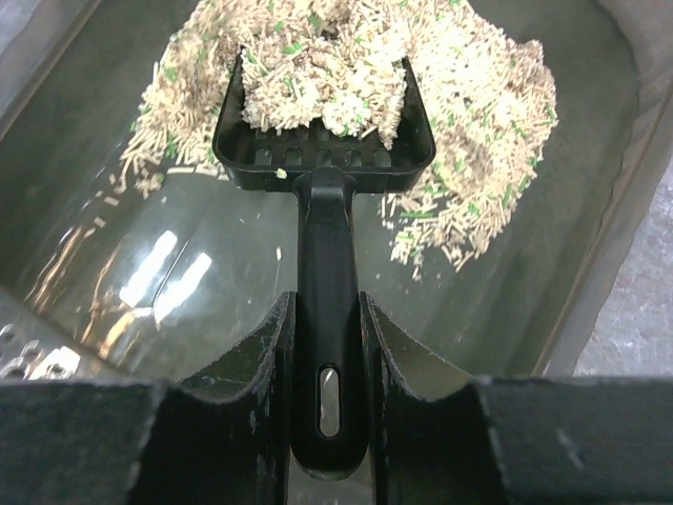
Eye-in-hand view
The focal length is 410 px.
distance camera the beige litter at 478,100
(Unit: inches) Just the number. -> 10.2
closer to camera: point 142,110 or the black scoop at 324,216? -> black scoop at 324,216
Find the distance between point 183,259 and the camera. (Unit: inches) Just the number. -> 8.7
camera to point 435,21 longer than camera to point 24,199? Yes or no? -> yes
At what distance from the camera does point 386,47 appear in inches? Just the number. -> 8.8
